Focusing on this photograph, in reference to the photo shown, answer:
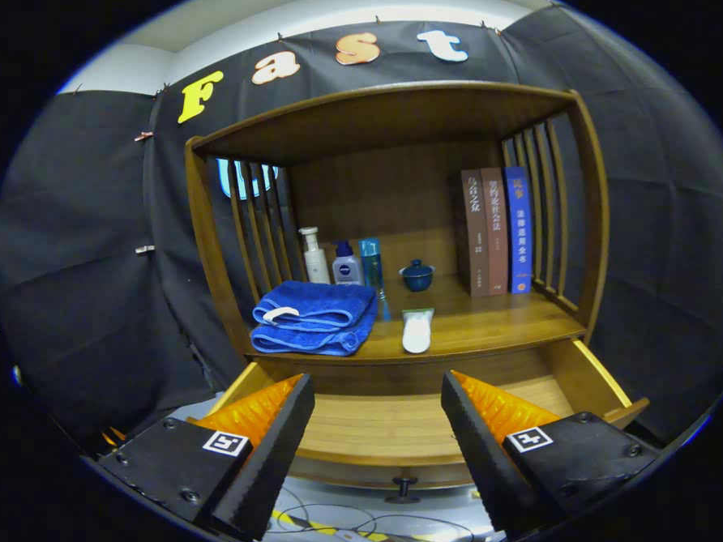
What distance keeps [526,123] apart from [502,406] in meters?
0.513

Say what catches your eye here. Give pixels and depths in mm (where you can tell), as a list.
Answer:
- wooden drawer [379,426]: 319 mm
- countertop [485,329]: 358 mm
- folded blue towel [314,317]: 389 mm
- slim teal bottle [371,264]: 524 mm
- white pump bottle [315,256]: 542 mm
- floor [355,523]

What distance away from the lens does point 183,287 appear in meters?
1.052

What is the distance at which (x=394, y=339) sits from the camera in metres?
0.383

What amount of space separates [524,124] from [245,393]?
70.9 cm

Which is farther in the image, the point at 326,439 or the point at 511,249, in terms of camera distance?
the point at 511,249

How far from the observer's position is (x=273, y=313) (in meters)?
0.377

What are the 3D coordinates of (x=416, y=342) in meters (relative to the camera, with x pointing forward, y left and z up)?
(0.335, -0.072, -0.108)

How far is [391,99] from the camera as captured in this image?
0.262 m

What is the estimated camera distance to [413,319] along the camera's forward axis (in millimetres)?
378

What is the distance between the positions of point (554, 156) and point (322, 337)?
481 mm

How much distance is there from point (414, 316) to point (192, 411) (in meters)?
1.289

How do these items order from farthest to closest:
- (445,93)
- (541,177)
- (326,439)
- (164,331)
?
(164,331)
(541,177)
(326,439)
(445,93)

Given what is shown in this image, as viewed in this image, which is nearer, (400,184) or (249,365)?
(249,365)

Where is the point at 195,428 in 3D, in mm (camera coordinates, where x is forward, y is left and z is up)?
(65, 62, -65)

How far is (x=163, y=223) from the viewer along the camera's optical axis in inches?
38.45

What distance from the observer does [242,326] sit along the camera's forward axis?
39.1 centimetres

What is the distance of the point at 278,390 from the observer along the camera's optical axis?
12.0 cm
